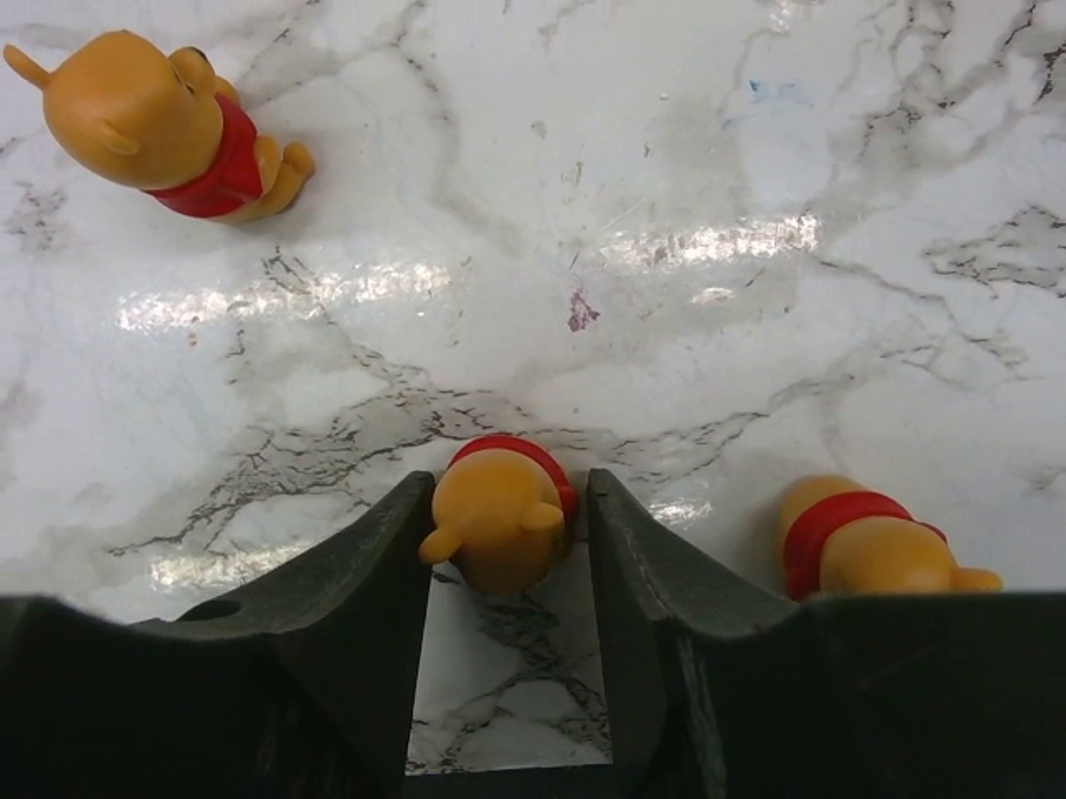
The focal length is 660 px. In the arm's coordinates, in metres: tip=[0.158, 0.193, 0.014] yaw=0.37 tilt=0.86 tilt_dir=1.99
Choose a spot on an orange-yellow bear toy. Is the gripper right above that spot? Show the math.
Orange-yellow bear toy: at (495, 523)
Going straight down, the gripper lands at: (510, 489)
Offset right in the picture ≈ 0.001 m
Offset up in the picture ≈ 0.000 m
Picture right, in the arm's axes = (cos(yaw), sin(yaw)) = (cos(0.37), sin(0.37)) = (0.932, 0.362)
Picture up, in the arm's axes = (-sin(yaw), cos(yaw)) = (-0.362, 0.932)
Move = offset right × picture right + offset up × picture up = 0.001 × (0.932, 0.362) + 0.000 × (-0.362, 0.932) = (0.001, 0.000) m
New position = tip + move = (0.158, 0.193) + (0.001, 0.000) = (0.159, 0.193) m
Length of the move = √(0.001² + 0.000²) = 0.001 m
Lined up (within 0.02 m)? 0.001 < 0.02, so yes
